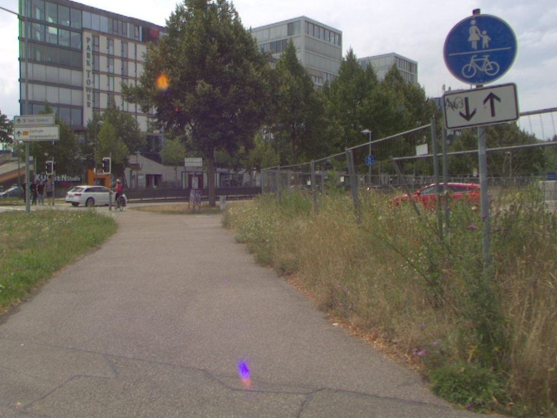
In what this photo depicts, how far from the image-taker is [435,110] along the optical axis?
2301 inches

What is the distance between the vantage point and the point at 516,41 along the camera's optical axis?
5.14 m

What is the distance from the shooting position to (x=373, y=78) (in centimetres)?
5090

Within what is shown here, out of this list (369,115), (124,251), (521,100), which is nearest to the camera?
(521,100)

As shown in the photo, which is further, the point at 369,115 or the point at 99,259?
the point at 369,115

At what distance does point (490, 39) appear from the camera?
5.28 metres

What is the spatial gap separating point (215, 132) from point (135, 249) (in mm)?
19214

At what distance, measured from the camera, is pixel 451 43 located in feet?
17.2

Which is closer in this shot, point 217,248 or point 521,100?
point 521,100

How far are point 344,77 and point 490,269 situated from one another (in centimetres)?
4864

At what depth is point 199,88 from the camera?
34.0 meters

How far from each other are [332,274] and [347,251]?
4.00ft

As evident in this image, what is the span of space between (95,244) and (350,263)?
775 centimetres

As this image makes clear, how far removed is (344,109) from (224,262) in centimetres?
4011

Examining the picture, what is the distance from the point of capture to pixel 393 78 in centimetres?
5894

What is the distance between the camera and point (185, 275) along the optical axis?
8.79 m

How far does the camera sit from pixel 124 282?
26.3ft

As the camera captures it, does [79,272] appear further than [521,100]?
Yes

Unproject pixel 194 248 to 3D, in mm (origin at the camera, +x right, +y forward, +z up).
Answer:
(-1941, 12405, -882)

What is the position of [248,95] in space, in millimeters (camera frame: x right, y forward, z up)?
(-1700, 30511, 6119)

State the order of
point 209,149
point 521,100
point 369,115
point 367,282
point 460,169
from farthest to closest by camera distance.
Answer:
point 460,169 → point 369,115 → point 209,149 → point 367,282 → point 521,100

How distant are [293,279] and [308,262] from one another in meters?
0.65

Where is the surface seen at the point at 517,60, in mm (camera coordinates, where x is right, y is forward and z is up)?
(2087, 5158, 1271)
